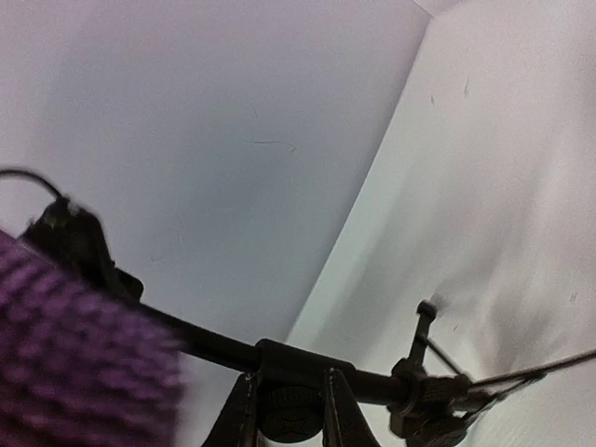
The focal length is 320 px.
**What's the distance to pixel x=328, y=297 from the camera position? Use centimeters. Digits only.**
41.3

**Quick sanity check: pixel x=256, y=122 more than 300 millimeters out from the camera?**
yes

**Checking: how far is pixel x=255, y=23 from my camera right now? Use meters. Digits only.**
0.392

